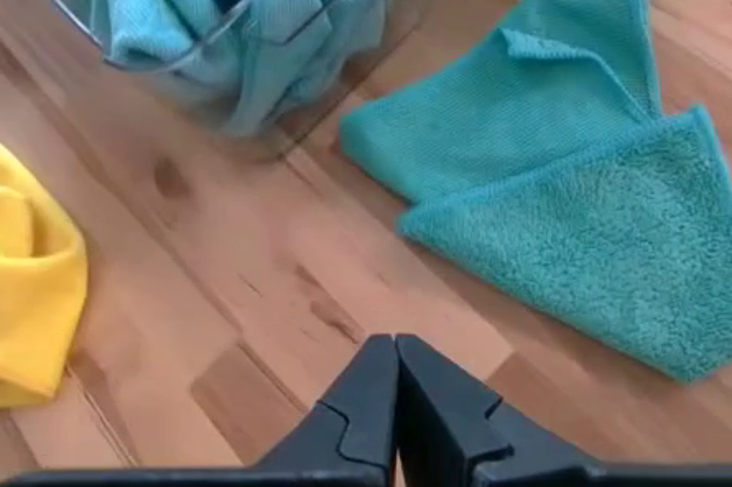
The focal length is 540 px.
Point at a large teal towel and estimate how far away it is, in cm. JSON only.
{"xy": [566, 185], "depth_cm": 24.5}
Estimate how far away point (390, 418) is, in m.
0.07
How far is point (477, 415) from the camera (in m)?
0.07
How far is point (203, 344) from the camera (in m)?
0.28
